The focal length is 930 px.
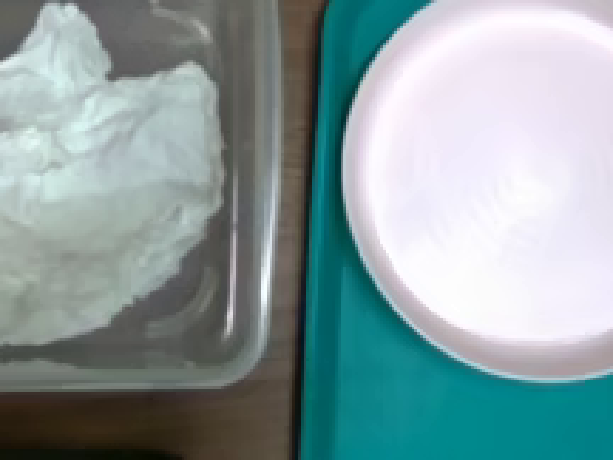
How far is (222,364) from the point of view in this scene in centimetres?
41.0

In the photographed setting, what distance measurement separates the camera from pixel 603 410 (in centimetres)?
42.7

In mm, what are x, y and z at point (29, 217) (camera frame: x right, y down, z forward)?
(-114, -5, 382)

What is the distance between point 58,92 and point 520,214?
21.6 centimetres

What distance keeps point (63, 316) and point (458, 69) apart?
0.211 metres

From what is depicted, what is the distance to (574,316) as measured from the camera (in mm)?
427

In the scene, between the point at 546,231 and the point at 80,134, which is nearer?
the point at 80,134

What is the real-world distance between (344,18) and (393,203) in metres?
0.088

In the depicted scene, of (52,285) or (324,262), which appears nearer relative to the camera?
(52,285)

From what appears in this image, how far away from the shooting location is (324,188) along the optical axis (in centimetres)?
42.0

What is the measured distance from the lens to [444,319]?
41.8 cm

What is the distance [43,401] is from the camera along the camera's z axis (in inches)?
16.05

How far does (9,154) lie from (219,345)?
121mm

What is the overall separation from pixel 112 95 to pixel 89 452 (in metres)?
0.156

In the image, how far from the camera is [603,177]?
1.427ft

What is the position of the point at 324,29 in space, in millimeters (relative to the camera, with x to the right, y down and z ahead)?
(9, -91, 421)

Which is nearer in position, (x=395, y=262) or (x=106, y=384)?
(x=106, y=384)

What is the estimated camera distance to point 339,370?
0.419 metres

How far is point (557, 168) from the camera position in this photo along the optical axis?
1.424 feet

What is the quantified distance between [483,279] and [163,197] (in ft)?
0.496

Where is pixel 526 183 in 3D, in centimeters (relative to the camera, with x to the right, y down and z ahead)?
(10.3, -2.2, 43.2)
